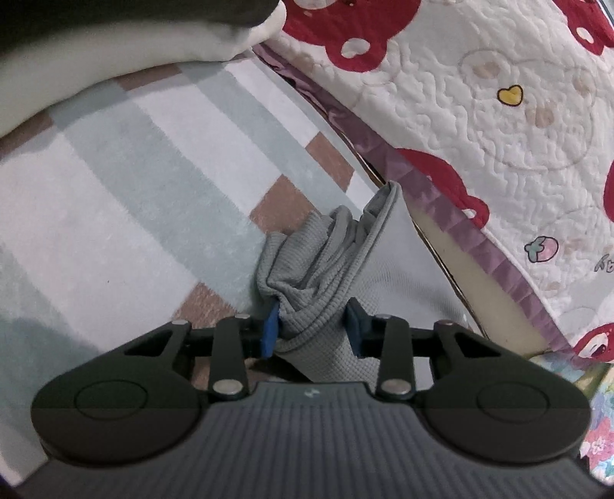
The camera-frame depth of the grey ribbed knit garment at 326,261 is 184 mm.
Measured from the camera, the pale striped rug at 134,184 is 146 mm away.
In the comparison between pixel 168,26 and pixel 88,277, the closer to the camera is pixel 88,277.
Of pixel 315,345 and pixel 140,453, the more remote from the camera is pixel 315,345.
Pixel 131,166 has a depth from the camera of 148 mm.
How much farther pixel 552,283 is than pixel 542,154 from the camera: 108 mm.
